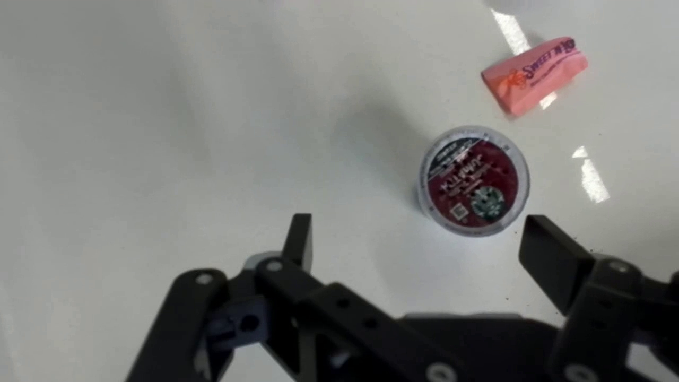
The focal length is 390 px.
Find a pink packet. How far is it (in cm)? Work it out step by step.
Location: (522, 78)
Edges: (523, 52), (550, 93)
Apparent span = √((550 − 523)² + (93 − 52)²) = 49 px
Physical span ≈ 2.8 cm
Distance from the camera = focal length × physical span ÷ apparent span = 390 × 2.8 ÷ 49 = 22.3 cm
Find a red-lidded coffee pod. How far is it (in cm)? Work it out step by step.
Location: (475, 178)
Edges: (425, 157), (524, 206)
Apparent span = √((524 − 425)² + (206 − 157)²) = 110 px
Physical span ≈ 4.9 cm
Distance from the camera = focal length × physical span ÷ apparent span = 390 × 4.9 ÷ 110 = 17.4 cm
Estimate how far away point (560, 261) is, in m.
0.133
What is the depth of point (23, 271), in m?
0.226
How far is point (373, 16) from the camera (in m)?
0.237
